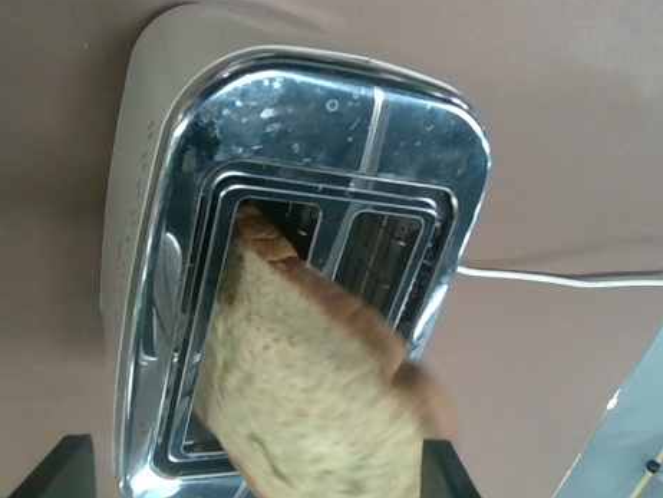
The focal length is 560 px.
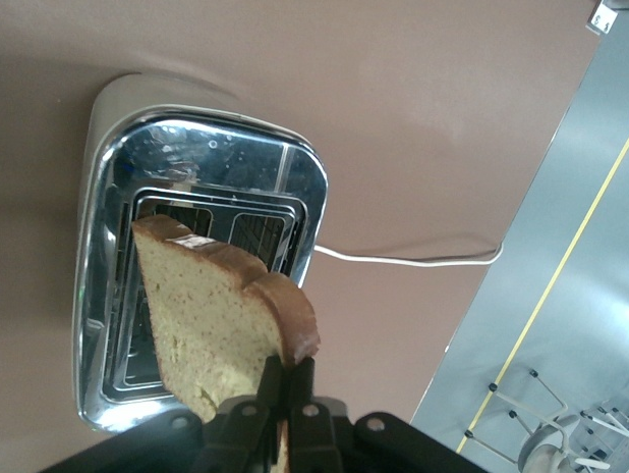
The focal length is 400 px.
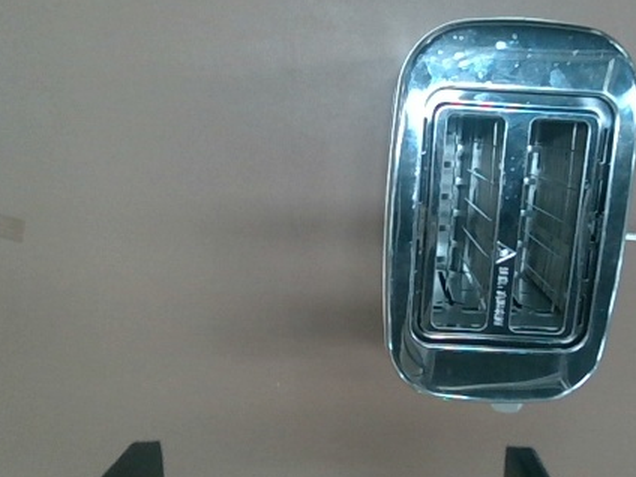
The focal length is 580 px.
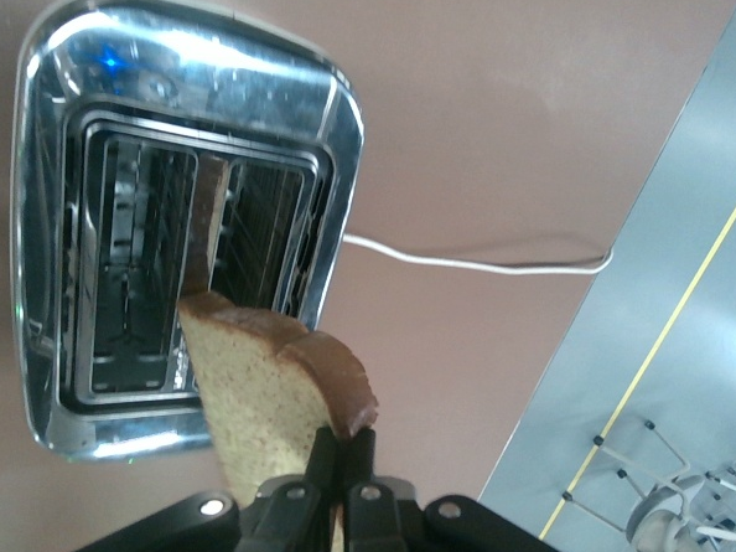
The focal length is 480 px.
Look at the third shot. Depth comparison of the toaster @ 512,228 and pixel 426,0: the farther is pixel 426,0.
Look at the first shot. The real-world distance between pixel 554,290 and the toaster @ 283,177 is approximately 47.6 centimeters.
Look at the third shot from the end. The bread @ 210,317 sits 19.6 centimeters from the camera.
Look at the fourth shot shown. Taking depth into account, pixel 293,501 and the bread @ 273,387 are 7.1 centimeters apart.
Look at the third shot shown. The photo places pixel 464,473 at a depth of 59.5 centimeters.
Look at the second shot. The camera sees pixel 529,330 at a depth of 297.8 centimeters.
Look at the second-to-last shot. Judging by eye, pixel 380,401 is 58.9 centimeters from the camera.
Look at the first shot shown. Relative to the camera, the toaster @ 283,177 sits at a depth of 21.6 centimeters.
